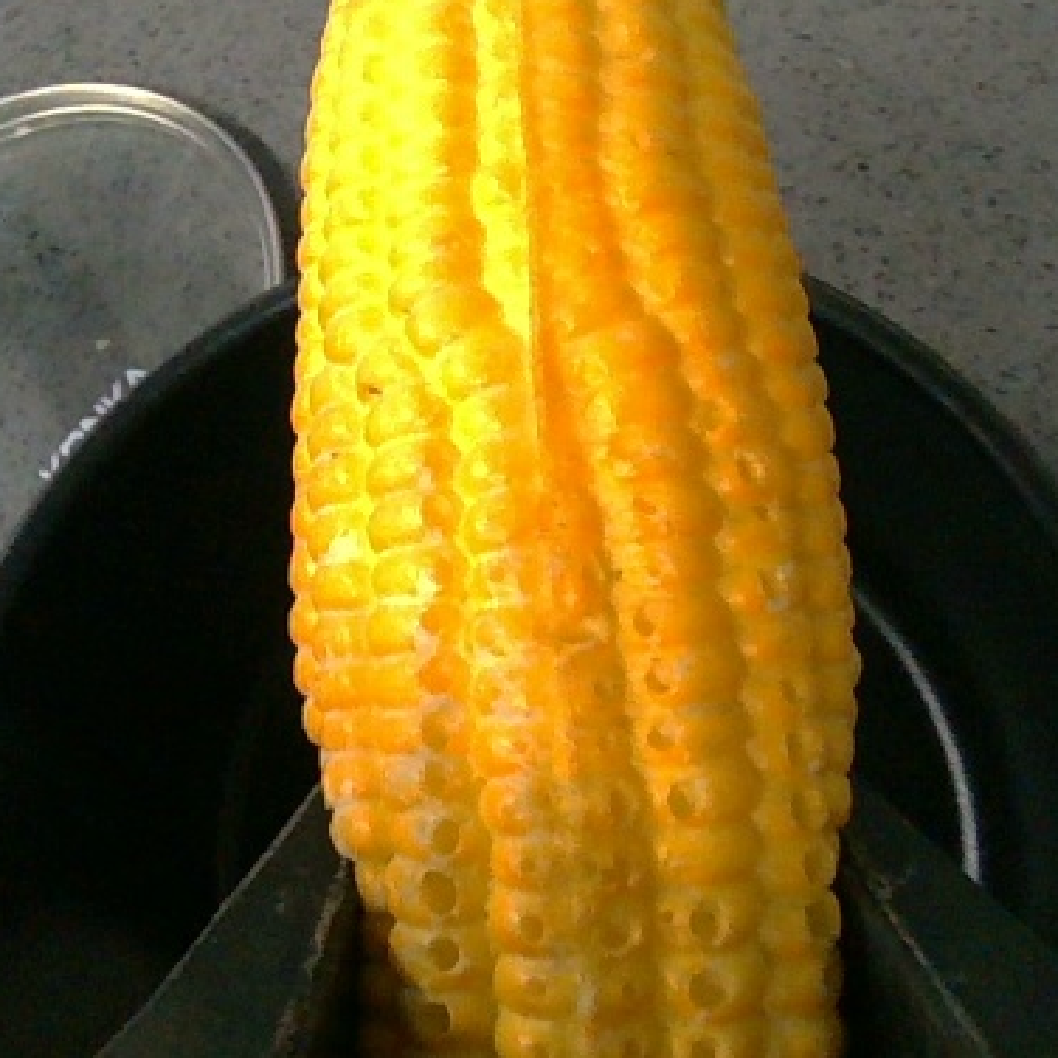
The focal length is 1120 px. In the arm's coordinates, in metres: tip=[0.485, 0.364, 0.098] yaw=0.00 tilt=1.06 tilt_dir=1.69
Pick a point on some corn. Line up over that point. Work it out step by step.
Corn: pixel (558, 533)
Spot straight below the gripper: (575, 765)
Gap right in the image ≈ 0.002 m
Gap up in the image ≈ 0.005 m
Image right, in the arm's axes = (cos(yaw), sin(yaw)) = (cos(0.00), sin(0.00)) = (1.000, 0.000)
Image up, in the arm's axes = (-sin(yaw), cos(yaw)) = (0.000, 1.000)
Move = gap right · image right + gap up · image up = 0.002 · (1.000, 0.000) + 0.005 · (0.000, 1.000) = (0.002, 0.005) m
Target = tip + move = (0.485, 0.364) + (0.002, 0.005) = (0.487, 0.369) m
Length of the move = √(0.002² + 0.005²) = 0.005 m
Lined up before moving (within 0.02 m)? 0.005 < 0.02, so yes
